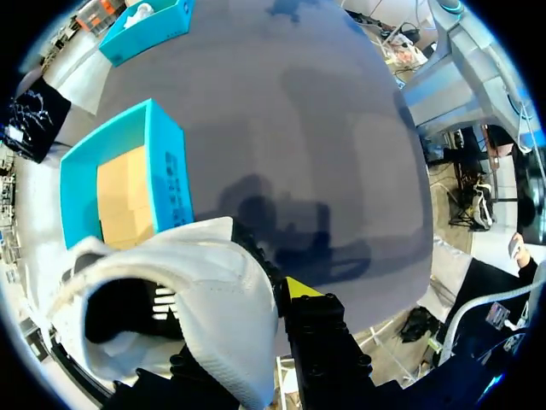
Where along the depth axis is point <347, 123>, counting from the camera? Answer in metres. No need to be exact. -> 0.36 m
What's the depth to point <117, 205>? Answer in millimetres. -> 316 mm
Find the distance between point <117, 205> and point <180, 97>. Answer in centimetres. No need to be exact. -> 30 cm
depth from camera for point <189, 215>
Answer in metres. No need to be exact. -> 0.32 m
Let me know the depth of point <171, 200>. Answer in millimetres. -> 252 mm
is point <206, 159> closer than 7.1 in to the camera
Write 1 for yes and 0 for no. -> 0
